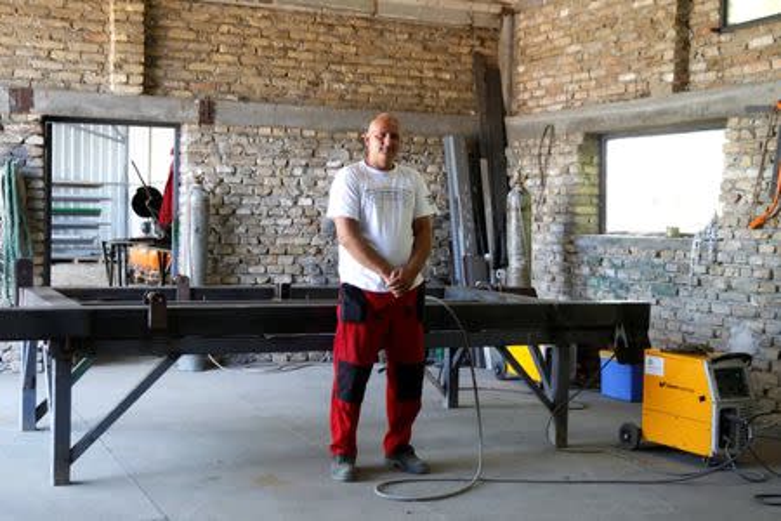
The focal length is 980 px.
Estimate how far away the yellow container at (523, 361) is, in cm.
826.6
